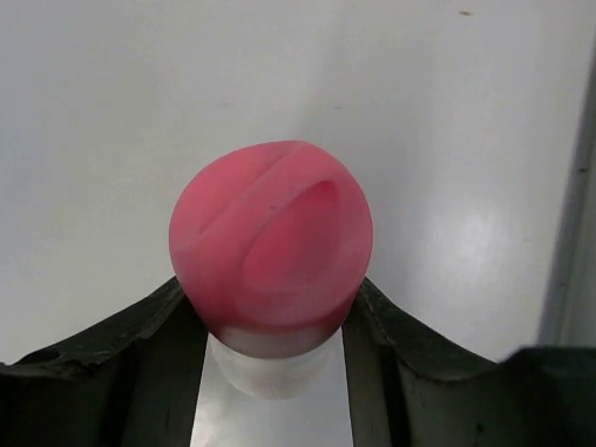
Estimate the distance between the camera and the pink cylinder at (272, 250). Answer in cm. Number only. 9.3
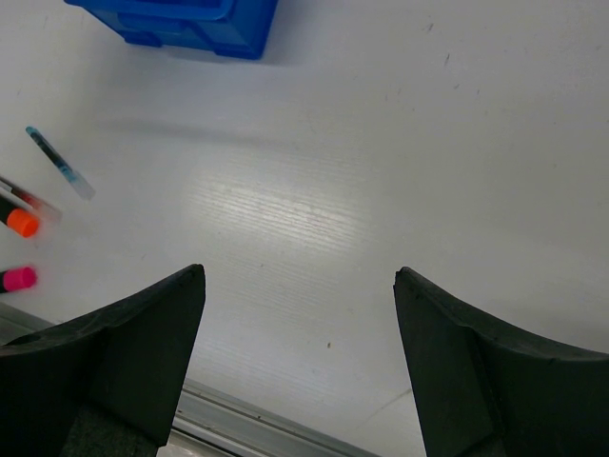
Estimate the distance between the camera and the blue pen at (58, 162). Answer in cm. Number only. 46.4
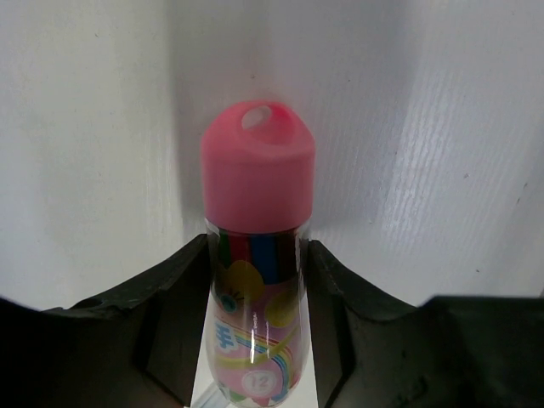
Estimate the distance between the camera and the surface at (482, 258). Answer in cm. Number only. 16.6
